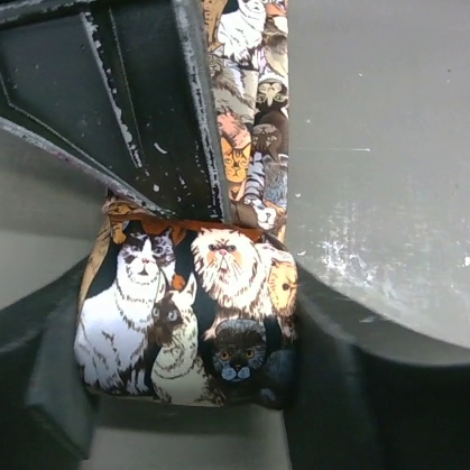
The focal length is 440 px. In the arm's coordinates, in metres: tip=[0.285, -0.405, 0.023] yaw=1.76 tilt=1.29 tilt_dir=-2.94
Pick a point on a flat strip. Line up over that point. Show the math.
Flat strip: at (252, 100)
Going straight down, the gripper lands at: (188, 257)
Gap right in the image: about 0.020 m
Gap up in the image: about 0.038 m
Image right, in the arm's axes = (cos(yaw), sin(yaw)) = (cos(1.76), sin(1.76)) = (-0.188, 0.982)
Image up, in the arm's axes = (-sin(yaw), cos(yaw)) = (-0.982, -0.188)
Move = gap right * image right + gap up * image up = 0.020 * (-0.188, 0.982) + 0.038 * (-0.982, -0.188) = (-0.041, 0.012) m
Goal = tip + move = (0.285, -0.405) + (-0.041, 0.012) = (0.244, -0.393) m
Length of the move = sqrt((-0.041)^2 + 0.012^2) = 0.043 m
Already lined up (within 0.02 m)? 0.043 >= 0.02, so no
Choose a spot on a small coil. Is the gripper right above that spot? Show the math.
Small coil: at (185, 319)
Going straight down, the gripper lands at: (188, 257)
Gap right in the image: about 0.001 m
Gap up in the image: about -0.027 m
Image right, in the arm's axes = (cos(yaw), sin(yaw)) = (cos(1.76), sin(1.76)) = (-0.188, 0.982)
Image up, in the arm's axes = (-sin(yaw), cos(yaw)) = (-0.982, -0.188)
Move = gap right * image right + gap up * image up = 0.001 * (-0.188, 0.982) + (-0.027) * (-0.982, -0.188) = (0.026, 0.006) m
Goal = tip + move = (0.285, -0.405) + (0.026, 0.006) = (0.311, -0.399) m
Length of the move = sqrt(0.026^2 + 0.006^2) = 0.027 m
Lined up (within 0.02 m)? 0.027 >= 0.02, so no
